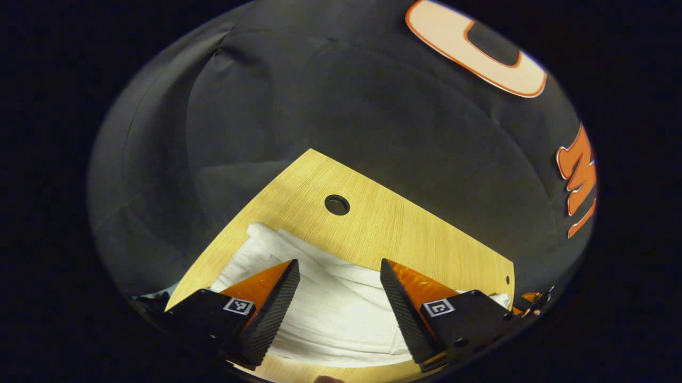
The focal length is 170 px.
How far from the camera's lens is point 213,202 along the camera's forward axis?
1.301ft

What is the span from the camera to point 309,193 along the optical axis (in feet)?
1.182

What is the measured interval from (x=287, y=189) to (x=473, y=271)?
578 mm

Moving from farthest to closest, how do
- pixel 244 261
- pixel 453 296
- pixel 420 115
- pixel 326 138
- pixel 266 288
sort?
pixel 326 138
pixel 420 115
pixel 244 261
pixel 266 288
pixel 453 296

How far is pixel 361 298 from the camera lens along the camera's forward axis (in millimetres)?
224

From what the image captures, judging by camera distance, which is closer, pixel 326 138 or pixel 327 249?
pixel 327 249

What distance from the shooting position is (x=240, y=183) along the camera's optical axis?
16.56 inches

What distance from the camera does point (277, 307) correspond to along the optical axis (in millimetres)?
78

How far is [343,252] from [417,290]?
209 millimetres

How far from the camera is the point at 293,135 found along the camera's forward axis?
0.387m

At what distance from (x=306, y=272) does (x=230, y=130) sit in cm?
37.4

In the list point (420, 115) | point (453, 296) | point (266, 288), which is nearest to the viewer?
point (453, 296)

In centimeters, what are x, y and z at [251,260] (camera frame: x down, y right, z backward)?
(11.3, -13.4, -21.5)

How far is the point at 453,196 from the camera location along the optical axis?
14.40 inches

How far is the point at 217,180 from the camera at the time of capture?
37.3 centimetres

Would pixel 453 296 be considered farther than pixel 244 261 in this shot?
No

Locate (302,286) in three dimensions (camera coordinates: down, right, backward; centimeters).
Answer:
(15.3, -5.6, -21.5)

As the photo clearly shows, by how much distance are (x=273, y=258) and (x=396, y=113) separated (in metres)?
0.356

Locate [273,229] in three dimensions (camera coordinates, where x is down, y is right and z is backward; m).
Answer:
(0.067, -0.116, -0.272)

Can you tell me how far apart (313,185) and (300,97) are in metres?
0.224

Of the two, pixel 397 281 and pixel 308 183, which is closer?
pixel 397 281

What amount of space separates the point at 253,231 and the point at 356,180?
290 mm

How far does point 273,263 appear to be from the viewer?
22.6cm
